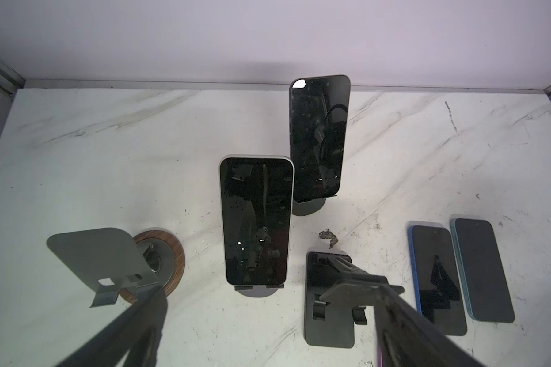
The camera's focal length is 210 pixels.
Considering the rectangular-base stand located at x=329, y=333 and the white-edged phone located at x=256, y=222, which is farther from the gripper's fingertip position? Answer: The rectangular-base stand.
does moving the rectangular-base stand located at x=329, y=333 to the empty stand located at x=101, y=256 mean bringing it closer to the camera or farther from the camera? Answer: Closer.
In this photo, is the gripper on the left or the right side of the empty stand located at x=101, y=256? Answer: Right.
